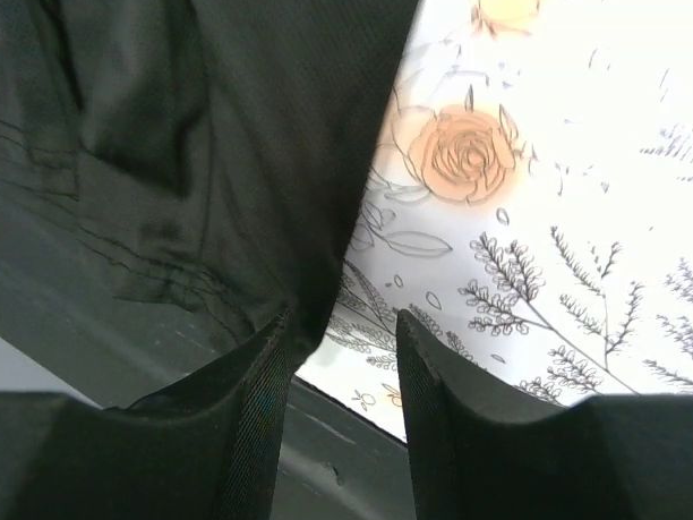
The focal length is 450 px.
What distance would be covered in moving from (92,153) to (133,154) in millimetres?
17

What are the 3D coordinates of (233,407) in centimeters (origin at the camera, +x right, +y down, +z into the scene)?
(-1.9, 2.5, 7.4)

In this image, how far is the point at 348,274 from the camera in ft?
0.507

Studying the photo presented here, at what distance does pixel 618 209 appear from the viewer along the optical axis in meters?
0.113

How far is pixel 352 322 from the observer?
0.163 metres

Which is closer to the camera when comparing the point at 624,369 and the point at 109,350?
the point at 624,369

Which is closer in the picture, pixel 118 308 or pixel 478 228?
pixel 478 228

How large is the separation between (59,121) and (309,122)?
4.13 inches

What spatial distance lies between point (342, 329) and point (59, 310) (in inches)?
6.60

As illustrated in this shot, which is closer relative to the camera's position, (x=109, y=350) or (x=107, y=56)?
(x=107, y=56)

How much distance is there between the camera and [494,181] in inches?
4.77

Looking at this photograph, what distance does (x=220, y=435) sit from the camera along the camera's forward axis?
0.066 meters

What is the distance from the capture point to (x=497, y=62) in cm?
10.8

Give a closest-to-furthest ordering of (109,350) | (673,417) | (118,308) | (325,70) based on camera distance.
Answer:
(673,417)
(325,70)
(118,308)
(109,350)

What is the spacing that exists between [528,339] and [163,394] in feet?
0.354

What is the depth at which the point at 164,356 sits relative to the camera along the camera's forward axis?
0.720ft

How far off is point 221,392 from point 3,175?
18.5cm

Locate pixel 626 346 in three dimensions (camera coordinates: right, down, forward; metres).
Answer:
(0.082, 0.025, 0.128)

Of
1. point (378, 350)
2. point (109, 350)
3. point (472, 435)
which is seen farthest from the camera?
point (109, 350)

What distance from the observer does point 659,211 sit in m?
0.109

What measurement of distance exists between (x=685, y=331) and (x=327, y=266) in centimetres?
10.5

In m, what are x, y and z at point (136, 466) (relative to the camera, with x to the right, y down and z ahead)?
(-0.023, 0.022, 0.047)

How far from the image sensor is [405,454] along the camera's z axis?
18.7cm
